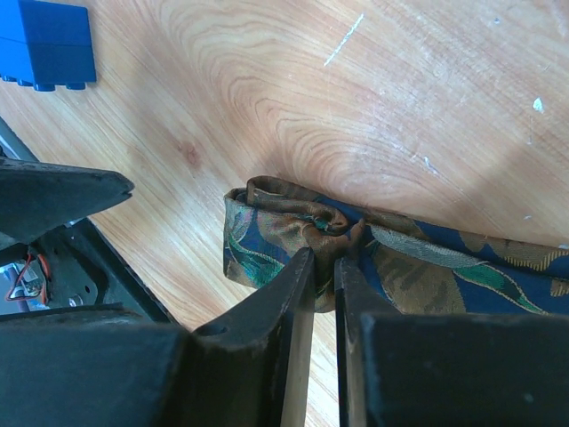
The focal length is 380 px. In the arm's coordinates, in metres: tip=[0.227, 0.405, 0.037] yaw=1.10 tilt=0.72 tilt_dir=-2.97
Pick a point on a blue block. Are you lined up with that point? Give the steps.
Blue block: at (34, 40)
Going straight down, the gripper lands at: (350, 238)
Gap right in the picture ≈ -0.159 m
Gap up in the picture ≈ 0.087 m
Picture right, in the arm's axes = (cos(yaw), sin(yaw)) = (cos(1.10), sin(1.10)) = (0.454, 0.891)
Picture up, in the arm's axes = (-sin(yaw), cos(yaw)) = (-0.891, 0.454)
Move = gap right × picture right + gap up × picture up = -0.159 × (0.454, 0.891) + 0.087 × (-0.891, 0.454) = (-0.150, -0.102) m
Goal = tip + move = (0.227, 0.405) + (-0.150, -0.102) = (0.077, 0.303) m
Distance to move = √((-0.150)² + (-0.102)²) = 0.181 m
Lined up (within 0.02 m)? 0.181 ≥ 0.02, so no
